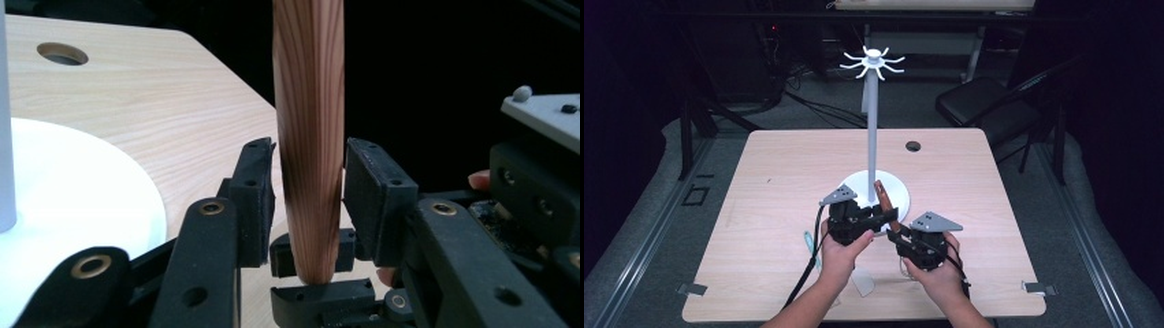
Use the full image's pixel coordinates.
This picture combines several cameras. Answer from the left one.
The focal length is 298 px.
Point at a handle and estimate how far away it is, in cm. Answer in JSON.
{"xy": [311, 137], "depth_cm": 8.2}
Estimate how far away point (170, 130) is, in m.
0.348
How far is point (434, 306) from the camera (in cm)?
6.6
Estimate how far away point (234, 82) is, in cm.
51.3
